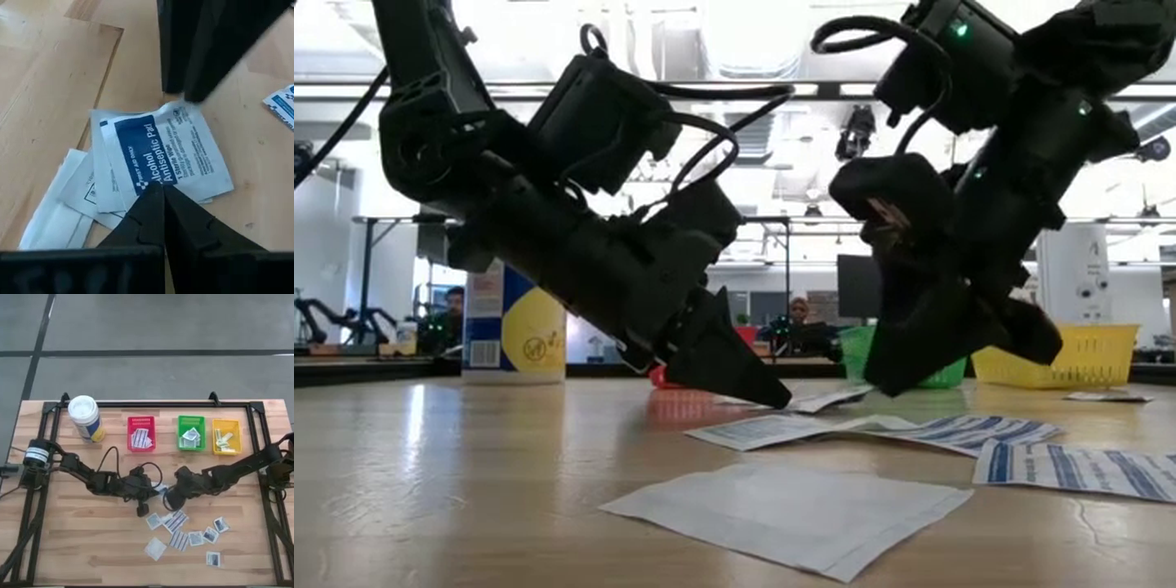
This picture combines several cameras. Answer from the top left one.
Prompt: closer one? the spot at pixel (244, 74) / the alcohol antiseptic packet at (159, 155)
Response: It's the alcohol antiseptic packet at (159, 155).

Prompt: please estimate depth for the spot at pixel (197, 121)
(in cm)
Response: The depth is 13.5 cm.

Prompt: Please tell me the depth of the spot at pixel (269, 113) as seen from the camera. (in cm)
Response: 15.5 cm or so.

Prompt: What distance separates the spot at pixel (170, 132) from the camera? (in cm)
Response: About 12.7 cm.

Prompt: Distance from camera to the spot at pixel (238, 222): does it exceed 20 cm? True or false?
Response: False.

